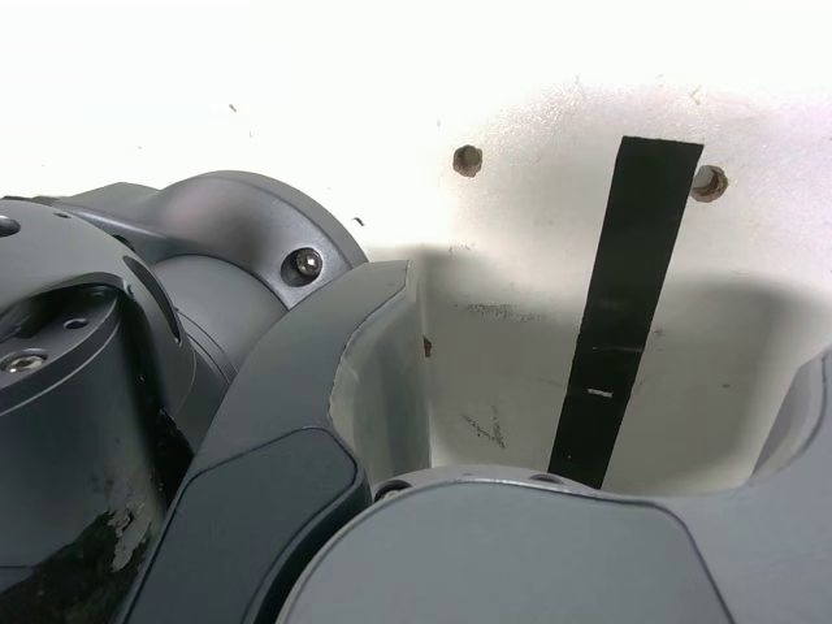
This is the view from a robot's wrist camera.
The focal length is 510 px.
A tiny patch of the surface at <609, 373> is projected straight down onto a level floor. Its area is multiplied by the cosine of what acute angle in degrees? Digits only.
1
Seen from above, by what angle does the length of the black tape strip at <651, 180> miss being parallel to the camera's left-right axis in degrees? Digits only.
88
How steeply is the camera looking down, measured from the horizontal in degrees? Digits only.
58
